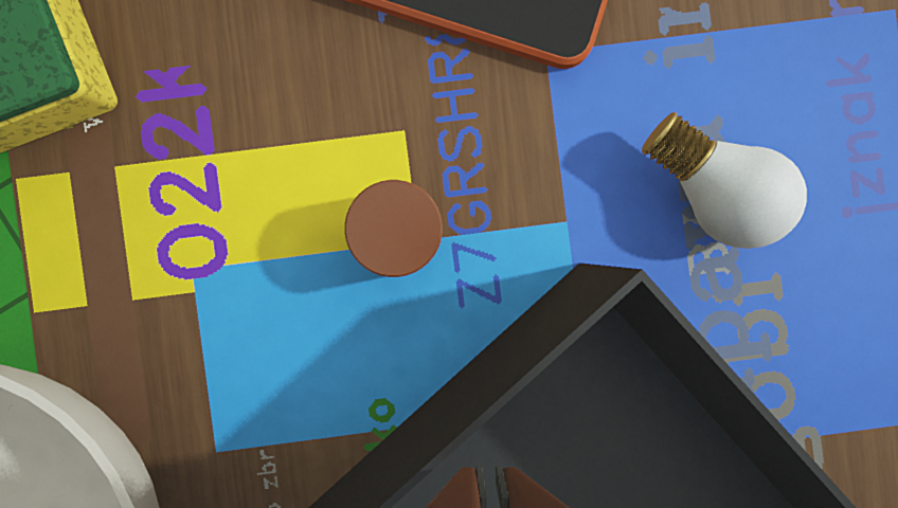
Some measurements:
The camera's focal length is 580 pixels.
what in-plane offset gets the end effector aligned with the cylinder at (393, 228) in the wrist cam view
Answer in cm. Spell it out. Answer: Left by three centimetres; up by six centimetres.
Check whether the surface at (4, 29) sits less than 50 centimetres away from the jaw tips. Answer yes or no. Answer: Yes.
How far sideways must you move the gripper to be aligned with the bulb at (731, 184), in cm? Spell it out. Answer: Right by eight centimetres.
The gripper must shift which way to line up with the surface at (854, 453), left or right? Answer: Right.
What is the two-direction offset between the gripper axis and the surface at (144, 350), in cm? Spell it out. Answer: Left by twelve centimetres; up by two centimetres.
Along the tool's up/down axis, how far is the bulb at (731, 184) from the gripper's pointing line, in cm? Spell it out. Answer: Up by eight centimetres.
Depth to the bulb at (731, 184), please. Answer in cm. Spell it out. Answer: Eighteen centimetres.
